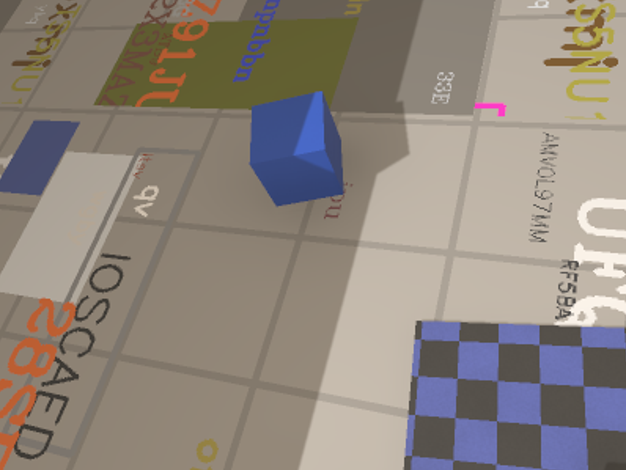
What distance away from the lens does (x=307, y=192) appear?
0.714ft

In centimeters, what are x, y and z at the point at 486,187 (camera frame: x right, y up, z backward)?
(6.2, 1.7, -20.2)

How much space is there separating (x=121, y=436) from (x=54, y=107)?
0.18 metres

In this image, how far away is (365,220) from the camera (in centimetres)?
21.0

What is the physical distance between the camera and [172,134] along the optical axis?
0.863ft

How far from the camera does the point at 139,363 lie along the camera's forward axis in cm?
20.7

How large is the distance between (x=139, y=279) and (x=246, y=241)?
0.04 m

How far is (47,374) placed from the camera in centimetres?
21.7

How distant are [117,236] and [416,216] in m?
0.12

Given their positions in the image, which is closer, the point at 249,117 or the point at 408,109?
the point at 408,109

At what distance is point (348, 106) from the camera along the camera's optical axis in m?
0.24

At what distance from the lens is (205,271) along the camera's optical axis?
220 mm

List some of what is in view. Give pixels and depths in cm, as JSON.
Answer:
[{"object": "cube", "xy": [296, 150], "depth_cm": 20.0}]

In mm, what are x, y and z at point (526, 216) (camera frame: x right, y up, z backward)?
(73, 6, -192)

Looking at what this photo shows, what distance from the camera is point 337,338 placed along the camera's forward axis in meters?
0.19

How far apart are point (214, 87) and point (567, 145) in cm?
15.7
